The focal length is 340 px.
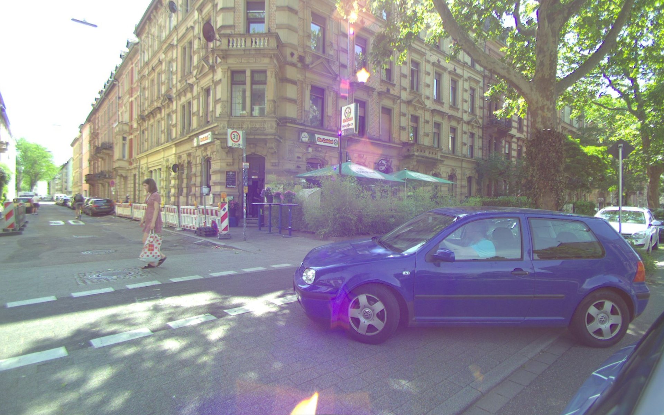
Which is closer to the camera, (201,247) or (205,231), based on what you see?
(201,247)

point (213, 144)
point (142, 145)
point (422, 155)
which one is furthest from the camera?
point (142, 145)

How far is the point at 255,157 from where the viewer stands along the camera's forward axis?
17.8 m

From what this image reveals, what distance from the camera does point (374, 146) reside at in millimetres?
21765

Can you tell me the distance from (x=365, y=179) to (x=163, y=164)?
53.8 feet

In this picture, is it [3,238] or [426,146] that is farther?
[426,146]

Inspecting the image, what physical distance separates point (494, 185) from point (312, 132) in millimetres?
19821

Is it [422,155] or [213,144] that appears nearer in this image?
[213,144]

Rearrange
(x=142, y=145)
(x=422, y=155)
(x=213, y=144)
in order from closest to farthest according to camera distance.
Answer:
(x=213, y=144), (x=422, y=155), (x=142, y=145)

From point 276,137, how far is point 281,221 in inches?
158

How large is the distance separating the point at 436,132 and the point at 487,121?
7.36m

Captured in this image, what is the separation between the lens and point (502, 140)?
32.9 meters

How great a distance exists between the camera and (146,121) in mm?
30090

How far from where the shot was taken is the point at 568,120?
154ft

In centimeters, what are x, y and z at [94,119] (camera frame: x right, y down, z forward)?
(-3841, -1334, 5648)

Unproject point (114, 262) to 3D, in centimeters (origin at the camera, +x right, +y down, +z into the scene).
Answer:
(-475, 127, 764)

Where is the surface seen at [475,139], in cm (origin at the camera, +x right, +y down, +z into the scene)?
(1309, -545, 3043)

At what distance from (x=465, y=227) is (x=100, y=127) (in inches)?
2379

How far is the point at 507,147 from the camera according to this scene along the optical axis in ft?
113

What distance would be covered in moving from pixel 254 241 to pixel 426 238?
25.8 ft

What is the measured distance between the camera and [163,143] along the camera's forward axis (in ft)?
84.8

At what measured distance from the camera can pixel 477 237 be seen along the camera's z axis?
159 inches

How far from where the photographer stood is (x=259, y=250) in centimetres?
963
